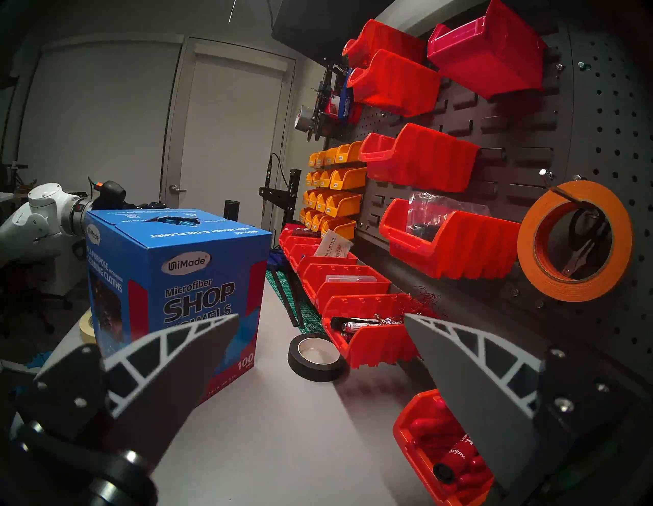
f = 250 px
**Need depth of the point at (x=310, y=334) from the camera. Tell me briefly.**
About 50.3cm.

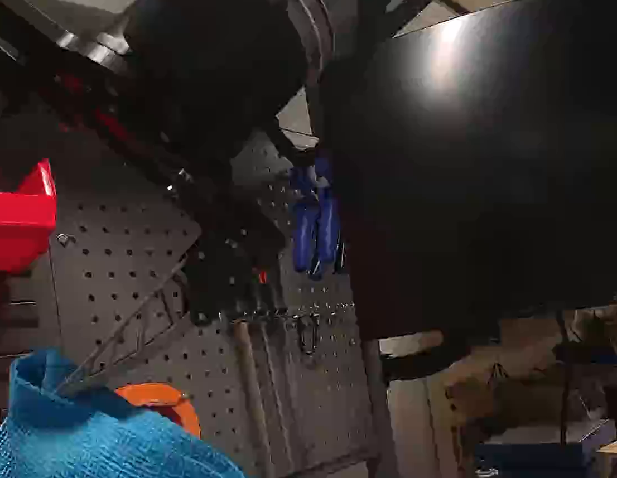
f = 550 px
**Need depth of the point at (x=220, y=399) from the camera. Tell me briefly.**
About 65.9cm.

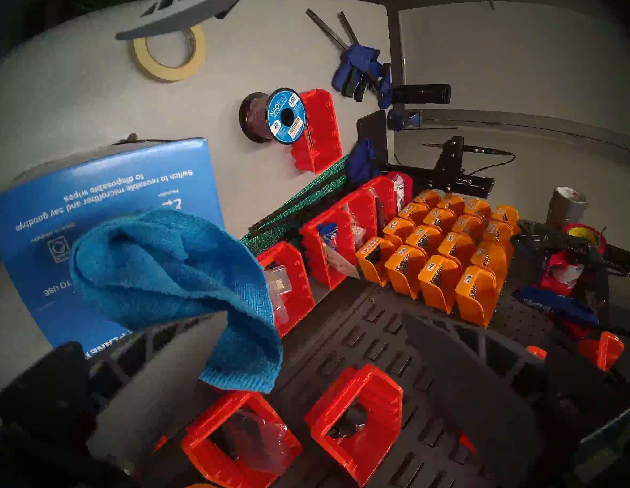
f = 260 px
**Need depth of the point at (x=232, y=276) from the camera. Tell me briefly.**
About 18.6cm.

